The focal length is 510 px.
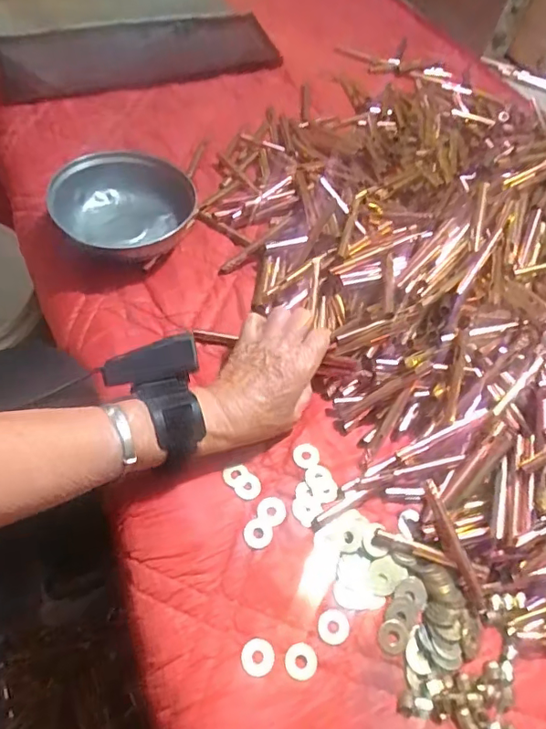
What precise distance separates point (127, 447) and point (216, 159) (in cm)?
42.8

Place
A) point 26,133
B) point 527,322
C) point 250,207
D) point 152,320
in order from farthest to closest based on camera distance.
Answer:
point 26,133 > point 250,207 > point 152,320 > point 527,322

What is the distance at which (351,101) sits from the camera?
776mm

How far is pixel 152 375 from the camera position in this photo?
0.394 meters

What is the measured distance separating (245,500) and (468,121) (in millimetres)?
606

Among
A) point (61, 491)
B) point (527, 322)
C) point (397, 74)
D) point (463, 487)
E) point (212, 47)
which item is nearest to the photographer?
point (61, 491)

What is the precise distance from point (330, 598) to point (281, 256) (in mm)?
343

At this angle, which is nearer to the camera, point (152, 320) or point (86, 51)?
point (152, 320)

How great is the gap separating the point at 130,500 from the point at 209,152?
0.468 metres

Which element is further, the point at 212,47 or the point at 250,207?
the point at 212,47

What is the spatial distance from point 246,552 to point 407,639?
0.429 ft

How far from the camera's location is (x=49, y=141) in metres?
0.646

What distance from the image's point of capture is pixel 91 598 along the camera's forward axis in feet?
2.157

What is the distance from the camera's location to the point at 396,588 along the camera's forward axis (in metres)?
0.384

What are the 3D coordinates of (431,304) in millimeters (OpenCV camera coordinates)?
(150, -57, 484)

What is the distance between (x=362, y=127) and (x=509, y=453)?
1.715 ft

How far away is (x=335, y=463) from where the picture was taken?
438mm

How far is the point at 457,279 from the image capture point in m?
0.496

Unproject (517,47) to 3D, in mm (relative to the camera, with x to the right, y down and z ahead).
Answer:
(446, -579, 934)

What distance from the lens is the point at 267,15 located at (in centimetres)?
96.8

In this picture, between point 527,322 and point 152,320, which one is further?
point 152,320

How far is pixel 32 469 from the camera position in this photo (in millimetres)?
328

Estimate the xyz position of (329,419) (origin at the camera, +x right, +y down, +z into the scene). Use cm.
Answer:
(5.1, 5.0, 46.2)
